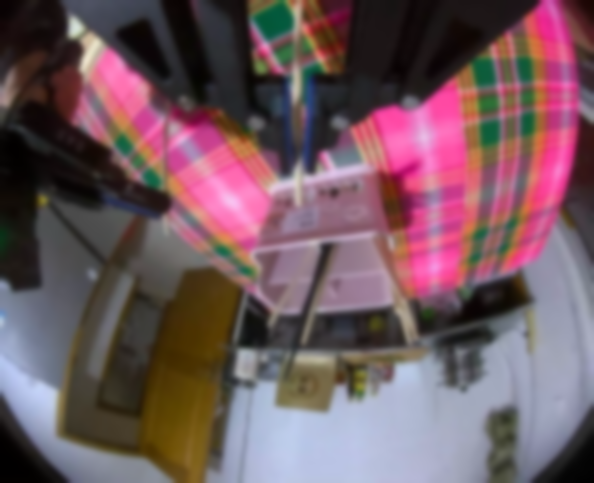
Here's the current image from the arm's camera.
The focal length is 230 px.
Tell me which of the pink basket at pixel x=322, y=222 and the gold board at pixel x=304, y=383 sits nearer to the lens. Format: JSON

{"value": "pink basket"}

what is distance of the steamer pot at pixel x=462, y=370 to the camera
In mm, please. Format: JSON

{"value_mm": 760}

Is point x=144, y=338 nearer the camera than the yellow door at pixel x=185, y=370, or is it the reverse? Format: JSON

{"value": "yellow door at pixel x=185, y=370"}

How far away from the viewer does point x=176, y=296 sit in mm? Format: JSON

{"value_mm": 1871}

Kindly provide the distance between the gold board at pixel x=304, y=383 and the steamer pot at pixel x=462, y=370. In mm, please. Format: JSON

{"value_mm": 821}

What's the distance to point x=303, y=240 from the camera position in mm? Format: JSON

{"value_mm": 219}

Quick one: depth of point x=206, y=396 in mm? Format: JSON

{"value_mm": 1087}

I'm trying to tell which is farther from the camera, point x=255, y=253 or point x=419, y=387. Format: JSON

{"value": "point x=419, y=387"}

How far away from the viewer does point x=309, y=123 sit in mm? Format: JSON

{"value_mm": 80}

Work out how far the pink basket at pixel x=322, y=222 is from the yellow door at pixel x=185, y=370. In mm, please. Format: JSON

{"value_mm": 1719}

